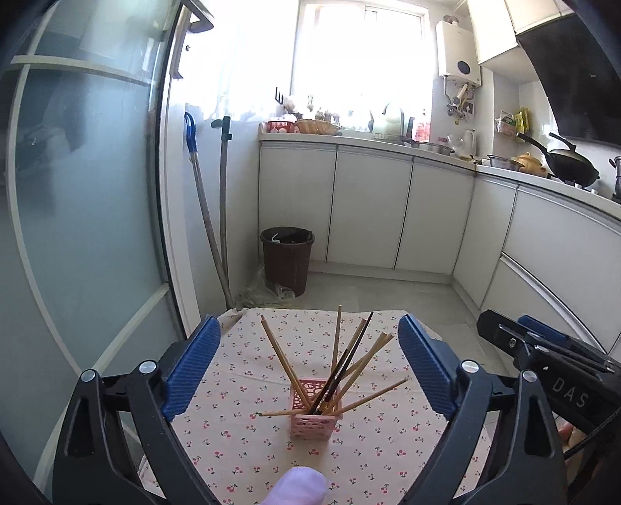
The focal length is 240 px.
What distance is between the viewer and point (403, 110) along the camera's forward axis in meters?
1.319

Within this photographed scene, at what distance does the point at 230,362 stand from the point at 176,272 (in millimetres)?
226

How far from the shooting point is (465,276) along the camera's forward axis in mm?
1142

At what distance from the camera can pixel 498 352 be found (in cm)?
77.4

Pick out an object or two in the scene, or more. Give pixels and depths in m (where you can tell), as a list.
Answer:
- table (388, 447): 0.295 m
- pink holder (315, 412)
- brown bin (287, 258): 1.060 m

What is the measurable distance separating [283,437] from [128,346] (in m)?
0.292

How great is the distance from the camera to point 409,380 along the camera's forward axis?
1.420ft

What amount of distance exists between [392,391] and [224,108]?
964mm

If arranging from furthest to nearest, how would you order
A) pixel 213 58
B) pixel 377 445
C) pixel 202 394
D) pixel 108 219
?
pixel 213 58 > pixel 202 394 > pixel 377 445 > pixel 108 219

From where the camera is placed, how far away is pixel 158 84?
0.252 metres

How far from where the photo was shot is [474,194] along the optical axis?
1079mm

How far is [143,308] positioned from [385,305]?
1077 mm

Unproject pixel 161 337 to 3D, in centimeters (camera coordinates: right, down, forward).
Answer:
(-28.2, 15.9, 36.9)

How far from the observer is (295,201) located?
4.061ft

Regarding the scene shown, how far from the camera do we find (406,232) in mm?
1240

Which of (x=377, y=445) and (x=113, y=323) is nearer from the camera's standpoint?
(x=113, y=323)

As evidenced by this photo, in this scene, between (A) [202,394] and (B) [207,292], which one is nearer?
(A) [202,394]

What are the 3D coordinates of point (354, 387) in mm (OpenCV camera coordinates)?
(89, 271, 428)
